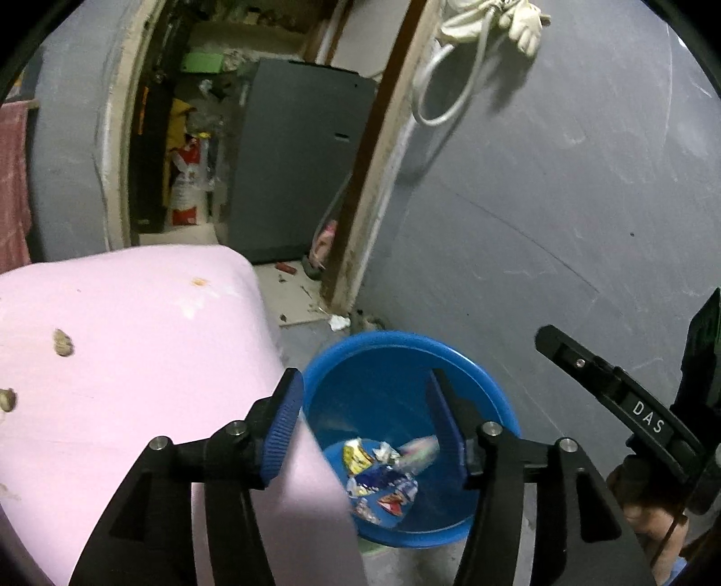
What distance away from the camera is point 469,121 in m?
0.590

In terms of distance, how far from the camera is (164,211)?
1141 mm

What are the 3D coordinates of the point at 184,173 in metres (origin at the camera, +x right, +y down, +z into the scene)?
(-0.919, -0.674, 1.090)

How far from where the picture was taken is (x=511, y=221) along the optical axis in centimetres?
56.2

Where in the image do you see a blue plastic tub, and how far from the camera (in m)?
[491,406], 0.317 m

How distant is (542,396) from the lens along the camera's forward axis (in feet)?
1.732

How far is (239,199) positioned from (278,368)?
924 millimetres

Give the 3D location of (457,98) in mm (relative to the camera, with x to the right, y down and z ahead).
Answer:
(262, -567, 571)

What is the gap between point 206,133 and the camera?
111.2 centimetres

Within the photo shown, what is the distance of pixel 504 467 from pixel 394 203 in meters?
0.833

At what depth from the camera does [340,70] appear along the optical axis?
2.466 feet

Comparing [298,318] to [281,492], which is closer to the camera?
[281,492]

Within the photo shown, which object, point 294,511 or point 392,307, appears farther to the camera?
point 392,307

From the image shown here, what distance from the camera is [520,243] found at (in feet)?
1.808

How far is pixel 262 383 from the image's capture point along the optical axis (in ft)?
0.512

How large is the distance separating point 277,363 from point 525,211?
60.6 centimetres

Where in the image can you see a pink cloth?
(113,361)

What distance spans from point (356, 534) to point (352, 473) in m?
0.361

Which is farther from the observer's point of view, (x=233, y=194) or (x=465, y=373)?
(x=233, y=194)
